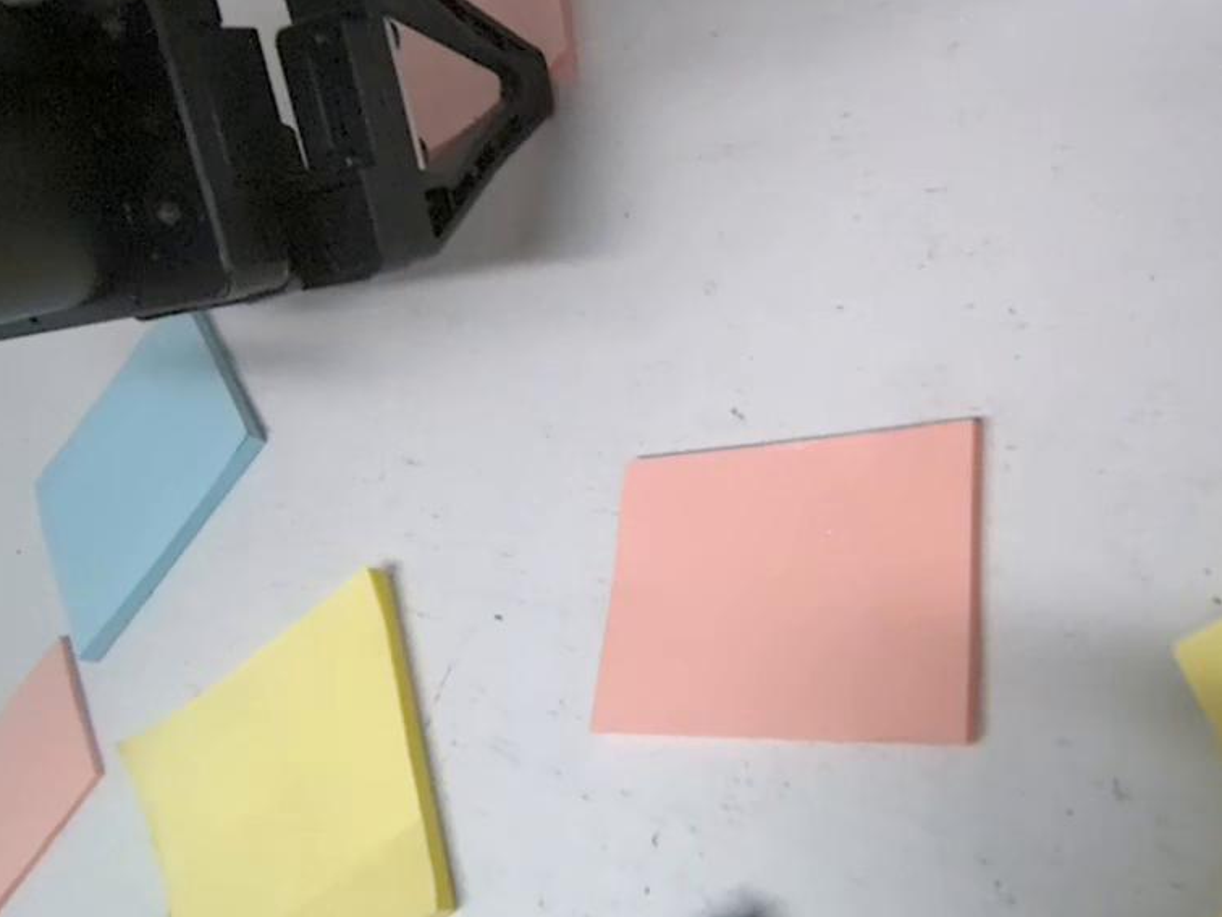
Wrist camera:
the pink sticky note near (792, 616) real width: 51mm
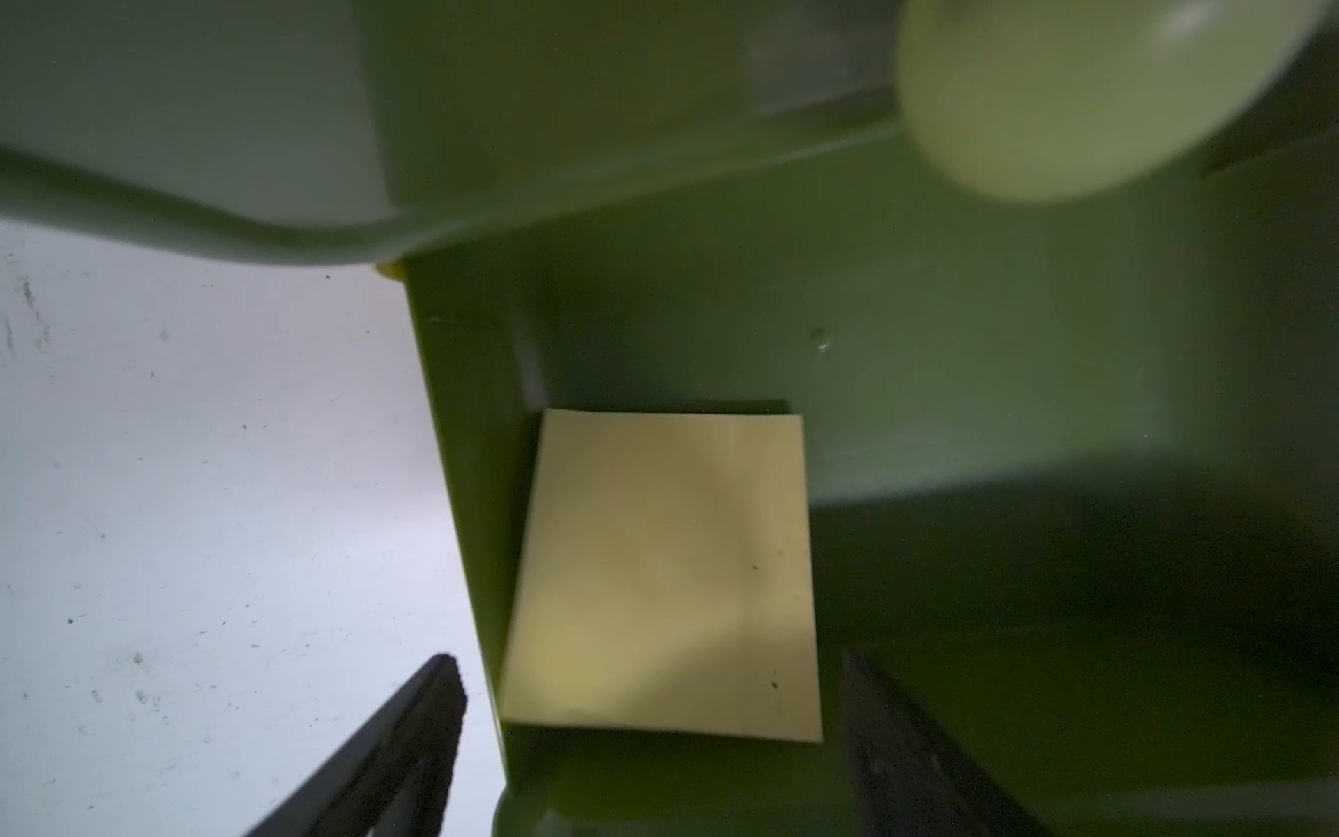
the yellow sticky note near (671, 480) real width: 77mm
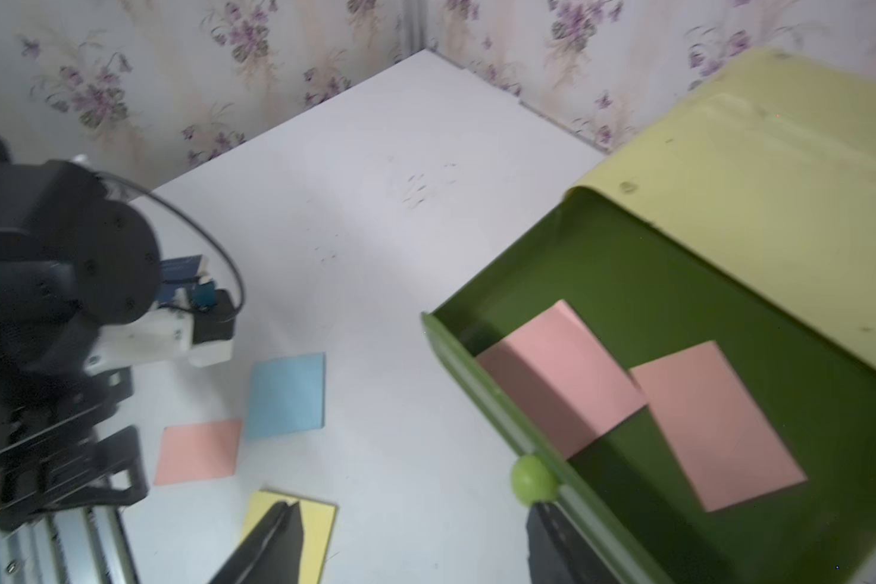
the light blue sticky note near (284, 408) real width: 78mm
